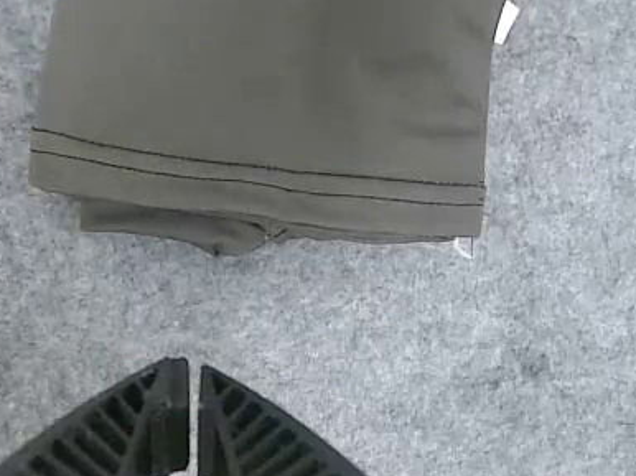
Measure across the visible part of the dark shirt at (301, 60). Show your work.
Physical size ≈ 14.8 cm
Edge pixels: (46, 60), (490, 60)
Size in the image = 490 - 46 = 444 px
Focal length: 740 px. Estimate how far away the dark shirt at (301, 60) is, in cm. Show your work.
Distance from the camera = focal length × physical size / size in the image = 740 × 14.8 / 444 = 24.7 cm
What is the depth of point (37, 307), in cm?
26.9
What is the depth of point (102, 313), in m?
0.274
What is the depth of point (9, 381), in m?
0.271
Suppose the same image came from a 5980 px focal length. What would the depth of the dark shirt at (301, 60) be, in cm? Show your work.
Distance from the camera = focal length × physical size / size in the image = 5980 × 14.8 / 444 = 199.3 cm
